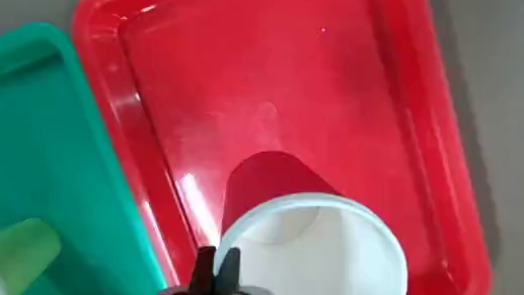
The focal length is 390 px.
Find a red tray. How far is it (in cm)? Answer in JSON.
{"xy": [279, 33], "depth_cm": 30.6}
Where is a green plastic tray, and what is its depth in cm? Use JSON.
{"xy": [15, 147], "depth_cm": 39.0}
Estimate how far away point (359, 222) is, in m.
0.158
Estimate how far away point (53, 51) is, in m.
0.349
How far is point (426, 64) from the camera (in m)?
0.264
